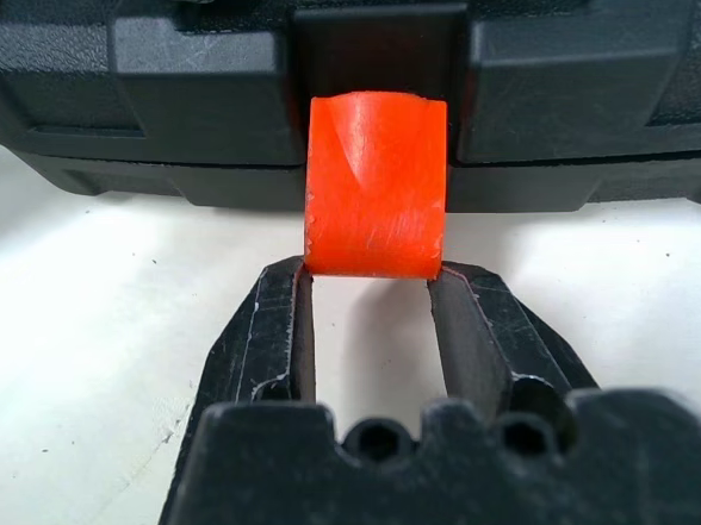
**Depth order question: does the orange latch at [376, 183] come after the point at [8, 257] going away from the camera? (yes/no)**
no

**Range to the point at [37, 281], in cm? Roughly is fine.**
14 centimeters

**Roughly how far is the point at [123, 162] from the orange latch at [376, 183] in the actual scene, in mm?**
72 millimeters

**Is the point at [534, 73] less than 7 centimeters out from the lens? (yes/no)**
no

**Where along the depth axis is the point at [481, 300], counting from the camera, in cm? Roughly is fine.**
8 centimeters

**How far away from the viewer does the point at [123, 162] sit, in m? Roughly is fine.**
0.12 meters

